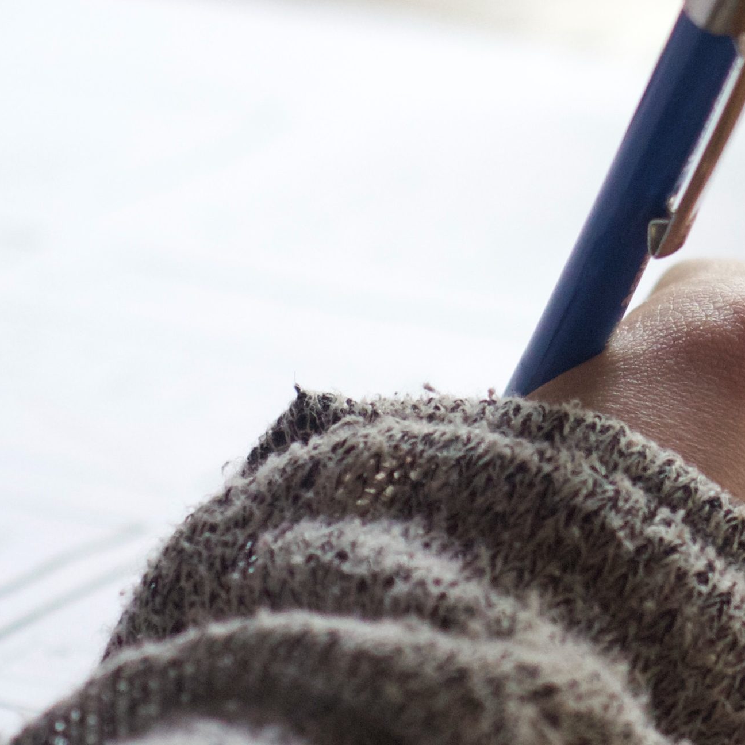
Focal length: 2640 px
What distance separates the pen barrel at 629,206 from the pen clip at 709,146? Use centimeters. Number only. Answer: 1.5
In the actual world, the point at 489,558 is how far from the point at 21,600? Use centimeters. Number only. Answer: 16.7
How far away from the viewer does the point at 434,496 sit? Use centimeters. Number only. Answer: 35.7
